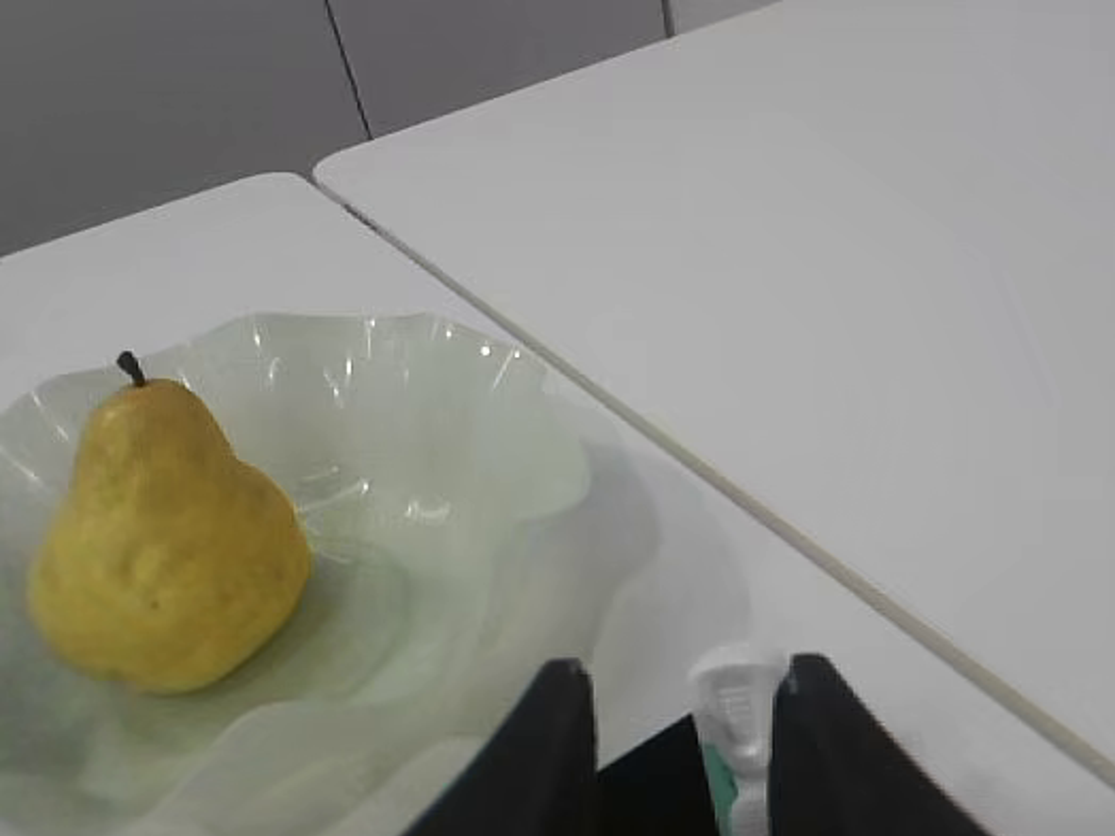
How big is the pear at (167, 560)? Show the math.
True size ≈ 7.3 cm
Edges: (107, 677), (229, 441)
Apparent size = sqrt((229 - 107)^2 + (677 - 441)^2) = 266 px
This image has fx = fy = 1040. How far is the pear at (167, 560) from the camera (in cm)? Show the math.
Depth = focal length * true size / apparent size = 1040 * 7.3 / 266 = 28.5 cm
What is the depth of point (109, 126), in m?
1.045
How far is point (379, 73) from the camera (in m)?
1.177
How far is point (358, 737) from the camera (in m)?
0.293
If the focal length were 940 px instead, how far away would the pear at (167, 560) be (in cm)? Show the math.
Depth = focal length * true size / apparent size = 940 * 7.3 / 266 = 25.8 cm
